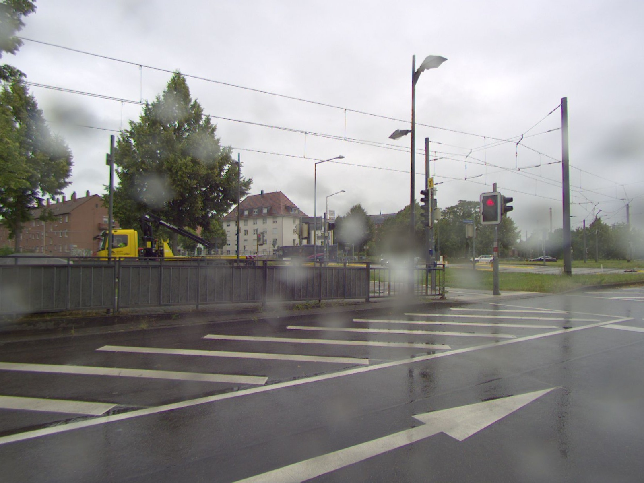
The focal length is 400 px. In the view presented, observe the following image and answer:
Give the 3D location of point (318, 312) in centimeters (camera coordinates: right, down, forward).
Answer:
(-9, 141, 826)

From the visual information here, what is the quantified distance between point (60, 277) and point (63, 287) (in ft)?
0.55

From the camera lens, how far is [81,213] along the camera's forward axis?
74.3 m

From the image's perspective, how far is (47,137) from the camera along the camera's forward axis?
24.6 metres

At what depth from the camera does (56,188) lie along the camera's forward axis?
26.5 metres

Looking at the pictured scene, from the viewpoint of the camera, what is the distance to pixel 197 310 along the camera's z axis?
7360 mm

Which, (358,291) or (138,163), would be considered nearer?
(358,291)

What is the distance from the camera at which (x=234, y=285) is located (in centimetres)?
794

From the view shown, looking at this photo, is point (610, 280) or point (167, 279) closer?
point (167, 279)

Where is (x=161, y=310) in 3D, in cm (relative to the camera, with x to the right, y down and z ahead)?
(-291, 121, 701)

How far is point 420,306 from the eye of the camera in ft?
32.3

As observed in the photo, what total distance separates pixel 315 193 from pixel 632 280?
46.5 ft

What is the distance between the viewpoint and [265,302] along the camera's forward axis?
8.23 metres

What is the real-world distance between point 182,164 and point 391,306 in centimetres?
2098

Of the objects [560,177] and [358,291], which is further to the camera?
[560,177]

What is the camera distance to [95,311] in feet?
21.1

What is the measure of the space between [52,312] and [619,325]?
33.3 ft

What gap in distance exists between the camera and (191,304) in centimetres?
743

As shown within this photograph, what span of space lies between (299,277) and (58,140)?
25091mm

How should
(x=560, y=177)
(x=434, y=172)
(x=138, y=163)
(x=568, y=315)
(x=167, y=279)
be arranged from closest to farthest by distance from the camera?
1. (x=167, y=279)
2. (x=568, y=315)
3. (x=434, y=172)
4. (x=560, y=177)
5. (x=138, y=163)

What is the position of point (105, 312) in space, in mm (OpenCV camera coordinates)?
(-3624, 1140, 6425)

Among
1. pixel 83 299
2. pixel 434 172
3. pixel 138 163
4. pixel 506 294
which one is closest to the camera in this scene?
pixel 83 299

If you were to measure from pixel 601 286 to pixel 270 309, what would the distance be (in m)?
13.1
